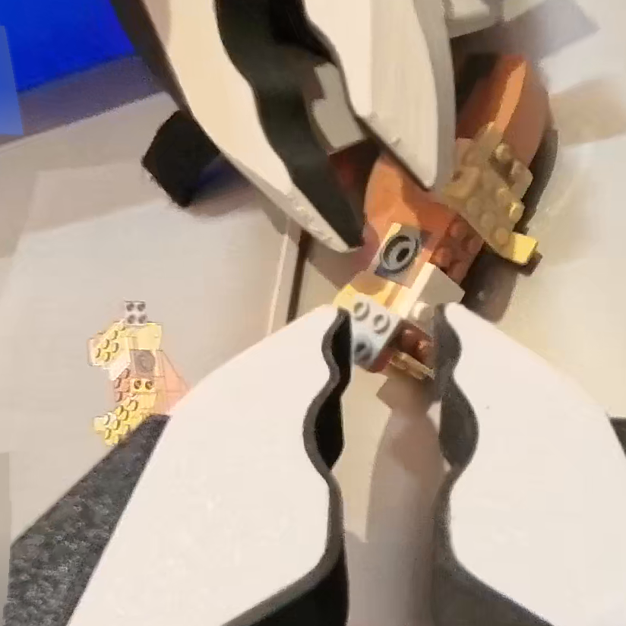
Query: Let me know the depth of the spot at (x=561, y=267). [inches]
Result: Looks like 6.7 in.
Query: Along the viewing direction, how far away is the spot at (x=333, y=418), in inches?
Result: The depth is 4.1 in.
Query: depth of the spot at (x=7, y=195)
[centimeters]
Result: Somewhere near 28.8 cm.
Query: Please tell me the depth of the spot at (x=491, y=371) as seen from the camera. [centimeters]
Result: It's roughly 10.0 cm from the lens.
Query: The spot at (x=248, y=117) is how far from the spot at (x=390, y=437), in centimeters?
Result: That's roughly 9.2 cm.
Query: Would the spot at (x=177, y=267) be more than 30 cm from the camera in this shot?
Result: no
